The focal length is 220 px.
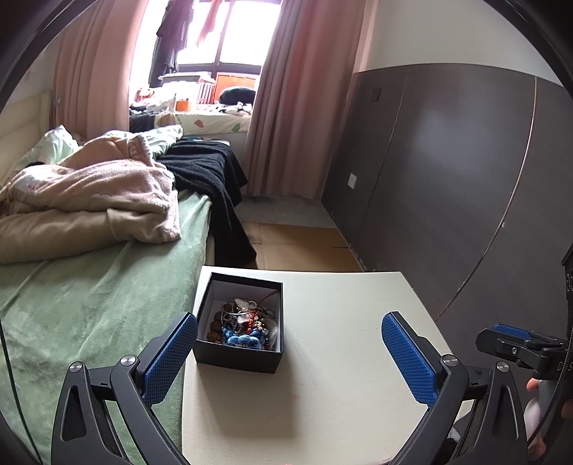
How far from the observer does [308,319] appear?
0.331 meters

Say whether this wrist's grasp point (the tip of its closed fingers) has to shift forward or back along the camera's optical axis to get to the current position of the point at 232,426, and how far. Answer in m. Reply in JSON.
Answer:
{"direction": "forward", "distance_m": 0.047}

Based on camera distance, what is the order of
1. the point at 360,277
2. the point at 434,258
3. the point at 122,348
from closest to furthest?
the point at 122,348 → the point at 360,277 → the point at 434,258

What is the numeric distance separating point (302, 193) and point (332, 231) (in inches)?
17.51

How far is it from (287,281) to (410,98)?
106.1 cm

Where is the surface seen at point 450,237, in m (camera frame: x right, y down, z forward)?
(0.584, -0.039, 0.639)

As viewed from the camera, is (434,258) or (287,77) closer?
(434,258)

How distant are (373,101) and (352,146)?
364mm

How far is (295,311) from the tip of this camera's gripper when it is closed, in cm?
22.0

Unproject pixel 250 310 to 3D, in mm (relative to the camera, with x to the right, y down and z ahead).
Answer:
(-49, 82, 281)

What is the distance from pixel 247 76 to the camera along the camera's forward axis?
178.8cm

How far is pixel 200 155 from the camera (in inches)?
37.21

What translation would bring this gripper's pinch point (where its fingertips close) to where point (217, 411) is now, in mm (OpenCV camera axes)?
(-79, 149, 58)

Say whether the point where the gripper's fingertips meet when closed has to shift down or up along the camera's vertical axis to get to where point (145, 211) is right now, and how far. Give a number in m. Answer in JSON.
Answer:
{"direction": "up", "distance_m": 0.115}

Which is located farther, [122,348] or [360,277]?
[360,277]

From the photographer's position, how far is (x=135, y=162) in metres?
0.457

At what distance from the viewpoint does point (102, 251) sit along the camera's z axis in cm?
33.3

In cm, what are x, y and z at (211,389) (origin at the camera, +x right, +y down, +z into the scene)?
(-9.0, 16.6, 21.0)

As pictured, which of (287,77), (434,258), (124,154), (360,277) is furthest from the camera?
(287,77)

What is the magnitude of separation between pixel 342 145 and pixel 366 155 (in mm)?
353

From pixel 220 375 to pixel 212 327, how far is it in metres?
0.065

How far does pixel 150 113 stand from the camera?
4.062ft

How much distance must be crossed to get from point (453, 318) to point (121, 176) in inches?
42.01

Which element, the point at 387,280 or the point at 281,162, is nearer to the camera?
the point at 387,280

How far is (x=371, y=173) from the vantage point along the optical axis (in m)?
1.147

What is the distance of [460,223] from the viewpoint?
1.944 ft

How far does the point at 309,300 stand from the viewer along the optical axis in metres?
0.366
